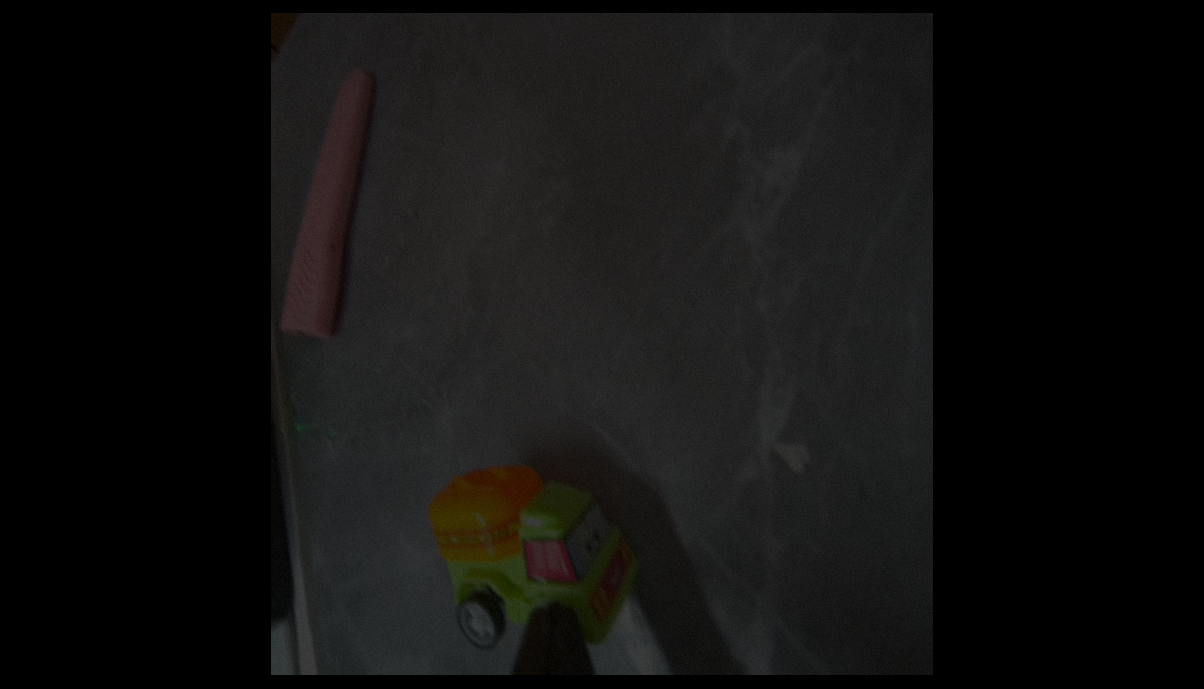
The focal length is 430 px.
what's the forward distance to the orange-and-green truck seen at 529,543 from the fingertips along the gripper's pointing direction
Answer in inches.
0.5 inches
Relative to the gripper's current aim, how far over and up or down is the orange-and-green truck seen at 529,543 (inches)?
left: 0.2 inches, then up: 0.4 inches
